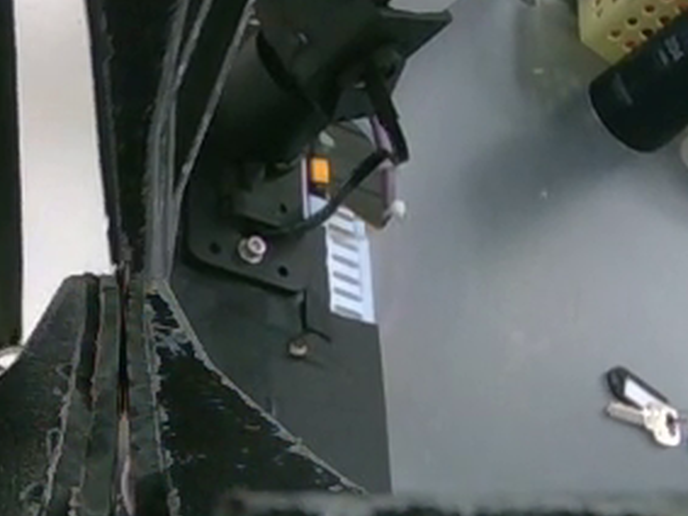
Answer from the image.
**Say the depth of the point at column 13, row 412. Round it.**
0.09 m.

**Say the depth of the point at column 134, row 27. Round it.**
0.15 m.

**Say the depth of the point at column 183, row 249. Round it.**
0.52 m.

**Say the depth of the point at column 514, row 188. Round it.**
0.71 m.

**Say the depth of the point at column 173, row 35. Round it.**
0.15 m.

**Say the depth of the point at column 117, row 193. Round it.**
0.16 m.

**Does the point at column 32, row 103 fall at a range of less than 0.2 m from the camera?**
No.

